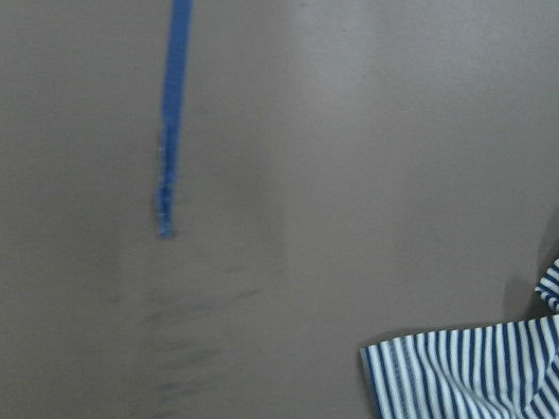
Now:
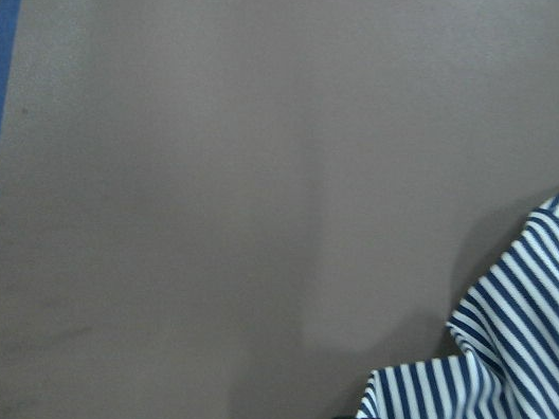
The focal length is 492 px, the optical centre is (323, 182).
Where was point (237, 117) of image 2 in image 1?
[310, 123]
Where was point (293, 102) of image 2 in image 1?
[361, 110]
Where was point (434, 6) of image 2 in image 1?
[487, 24]
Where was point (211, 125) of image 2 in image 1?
[286, 129]
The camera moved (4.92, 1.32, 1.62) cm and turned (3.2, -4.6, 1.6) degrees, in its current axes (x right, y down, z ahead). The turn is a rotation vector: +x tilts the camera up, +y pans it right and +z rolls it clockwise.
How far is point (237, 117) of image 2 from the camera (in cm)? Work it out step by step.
Match in image 1: (310, 123)
Lens distortion: small
With the camera's turn undone = (310, 123) rotated by (-3.2, 4.6, -1.6) degrees = (348, 151)
Shift in x = 348 - 237 = 111 px
Pixels from centre = 348 - 323 = 25 px
Depth = (focal length * move right - pixels from centre * move ahead) / shift = (492 * 4.92 - 25 * 1.62) / 111 = (2420.64 - 40.5) / 111 = 2380.14 / 111 = 21.4 cm
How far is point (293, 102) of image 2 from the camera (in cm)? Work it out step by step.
Match in image 1: (361, 110)
Lens distortion: small
With the camera's turn undone = (361, 110) rotated by (-3.2, 4.6, -1.6) degrees = (399, 136)
Shift in x = 399 - 293 = 106 px
Pixels from centre = 399 - 323 = 76 px
Depth = (focal length * move right - pixels from centre * move ahead) / shift = (492 * 4.92 - 76 * 1.62) / 106 = (2420.64 - 123.12) / 106 = 2297.52 / 106 = 21.7 cm
